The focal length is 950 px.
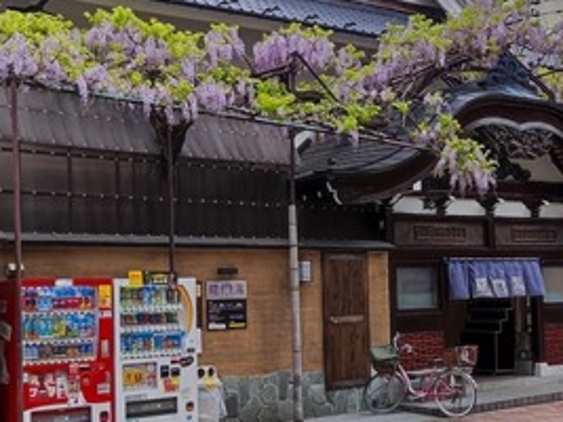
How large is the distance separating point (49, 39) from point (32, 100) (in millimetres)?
1593

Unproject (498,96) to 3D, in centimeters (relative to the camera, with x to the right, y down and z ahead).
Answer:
(367, -194, 1582)

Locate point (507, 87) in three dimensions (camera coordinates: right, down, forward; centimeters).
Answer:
(406, -222, 1683)

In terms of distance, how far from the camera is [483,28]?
15.6 m

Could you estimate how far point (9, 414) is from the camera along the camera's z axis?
35.8 ft

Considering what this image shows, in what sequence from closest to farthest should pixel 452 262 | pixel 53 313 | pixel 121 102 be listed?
pixel 53 313, pixel 121 102, pixel 452 262

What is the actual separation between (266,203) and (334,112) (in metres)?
1.85

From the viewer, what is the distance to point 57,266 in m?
12.5

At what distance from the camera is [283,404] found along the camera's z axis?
14288mm

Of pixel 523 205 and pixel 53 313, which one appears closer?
pixel 53 313

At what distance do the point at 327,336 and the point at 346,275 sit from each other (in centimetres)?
105

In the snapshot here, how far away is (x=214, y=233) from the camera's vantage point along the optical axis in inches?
546

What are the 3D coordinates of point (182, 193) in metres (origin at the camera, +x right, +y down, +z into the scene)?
(-1.40, -0.25, 13.71)

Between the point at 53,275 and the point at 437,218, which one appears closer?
the point at 53,275

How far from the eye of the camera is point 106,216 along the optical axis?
42.6ft

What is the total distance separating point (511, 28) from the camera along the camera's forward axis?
52.3 ft

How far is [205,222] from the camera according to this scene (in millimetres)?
13837

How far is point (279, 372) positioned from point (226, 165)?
126 inches

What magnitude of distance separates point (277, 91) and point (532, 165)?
7.18 m

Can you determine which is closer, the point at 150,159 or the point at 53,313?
the point at 53,313

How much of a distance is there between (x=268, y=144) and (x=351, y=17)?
4.69m

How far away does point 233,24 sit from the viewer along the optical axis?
1612cm

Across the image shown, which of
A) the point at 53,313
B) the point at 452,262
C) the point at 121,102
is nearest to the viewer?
the point at 53,313
